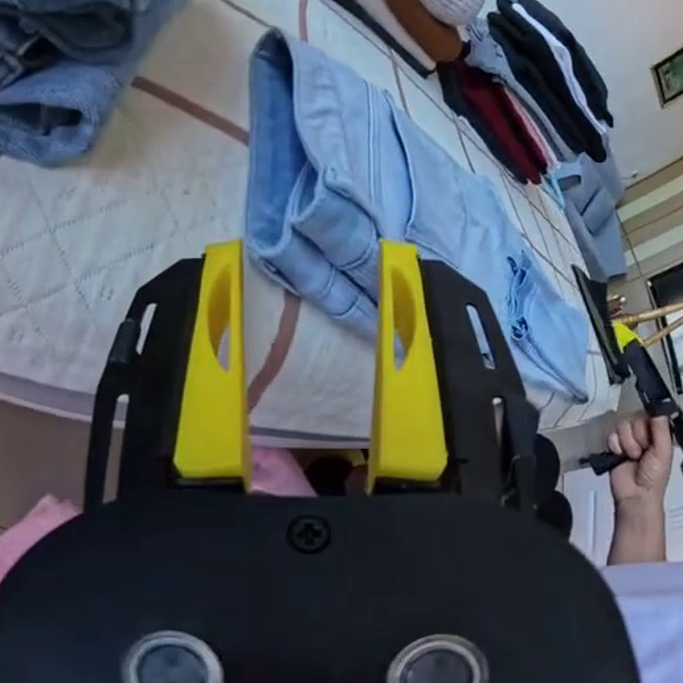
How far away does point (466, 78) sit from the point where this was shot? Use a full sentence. Measured from the camera, point (466, 78) is 31.5 inches away.
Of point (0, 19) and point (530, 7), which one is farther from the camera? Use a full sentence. As for point (530, 7) and point (0, 19), the farther away is point (530, 7).
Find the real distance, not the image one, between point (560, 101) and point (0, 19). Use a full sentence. Going straight from point (560, 101) to point (0, 19) covers 42.9 inches.
